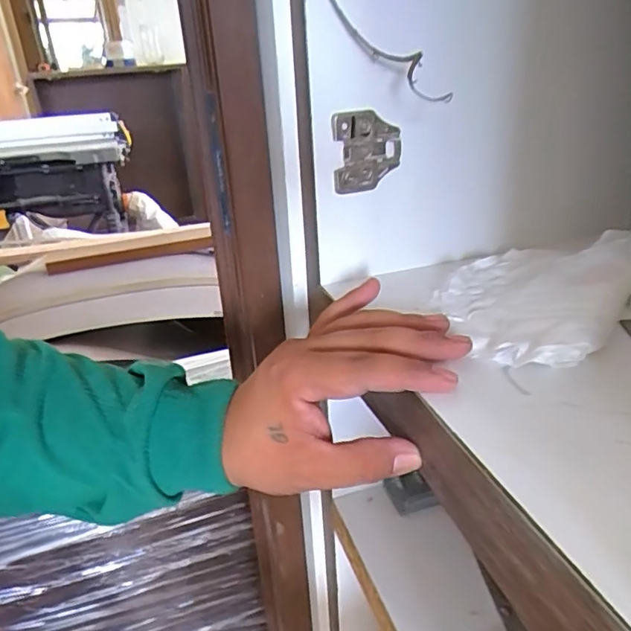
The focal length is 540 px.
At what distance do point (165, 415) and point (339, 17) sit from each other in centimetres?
27.5

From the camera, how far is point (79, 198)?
1.891 meters

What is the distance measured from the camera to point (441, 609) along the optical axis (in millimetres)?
405

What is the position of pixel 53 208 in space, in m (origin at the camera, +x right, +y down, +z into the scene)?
(-0.934, -0.381, 1.932)

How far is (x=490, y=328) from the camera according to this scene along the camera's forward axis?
32.3 centimetres

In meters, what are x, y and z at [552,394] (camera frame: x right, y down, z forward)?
(0.118, 0.040, 0.270)

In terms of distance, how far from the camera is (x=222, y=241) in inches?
20.66

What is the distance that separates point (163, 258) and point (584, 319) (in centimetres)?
94.1

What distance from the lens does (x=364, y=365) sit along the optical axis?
27.8 cm

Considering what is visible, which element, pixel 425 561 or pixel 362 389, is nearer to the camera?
pixel 362 389

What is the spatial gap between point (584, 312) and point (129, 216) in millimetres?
2029

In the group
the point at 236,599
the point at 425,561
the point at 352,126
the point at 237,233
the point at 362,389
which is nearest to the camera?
the point at 362,389

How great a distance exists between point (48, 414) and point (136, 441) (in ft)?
0.179

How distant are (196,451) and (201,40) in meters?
0.310

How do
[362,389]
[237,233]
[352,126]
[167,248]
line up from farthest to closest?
[167,248]
[237,233]
[352,126]
[362,389]

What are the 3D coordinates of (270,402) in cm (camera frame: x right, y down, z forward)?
(-2.4, 4.7, 29.2)

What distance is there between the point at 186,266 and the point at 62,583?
0.600 metres

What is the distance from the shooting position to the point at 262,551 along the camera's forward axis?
69.6cm

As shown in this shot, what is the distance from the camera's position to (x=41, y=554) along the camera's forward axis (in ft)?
2.155

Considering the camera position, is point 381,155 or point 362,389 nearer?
point 362,389

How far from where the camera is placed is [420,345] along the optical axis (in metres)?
0.295

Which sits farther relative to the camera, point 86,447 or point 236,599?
point 236,599

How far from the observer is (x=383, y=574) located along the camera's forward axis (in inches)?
17.15
